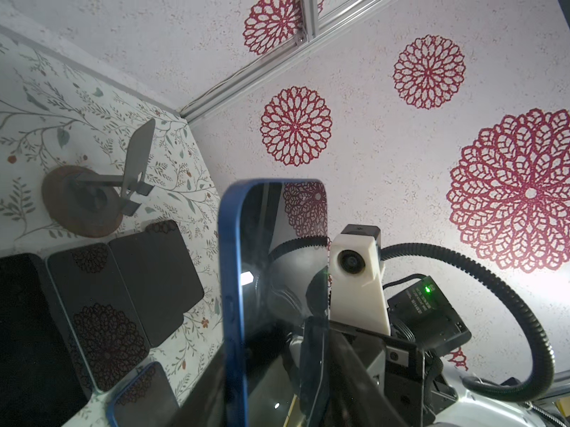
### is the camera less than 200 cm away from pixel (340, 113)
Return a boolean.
true

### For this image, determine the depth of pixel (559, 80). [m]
0.563

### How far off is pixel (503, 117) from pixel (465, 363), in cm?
62.1

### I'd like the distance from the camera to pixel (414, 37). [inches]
23.9

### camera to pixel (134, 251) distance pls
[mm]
345

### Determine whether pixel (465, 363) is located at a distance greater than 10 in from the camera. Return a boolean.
true

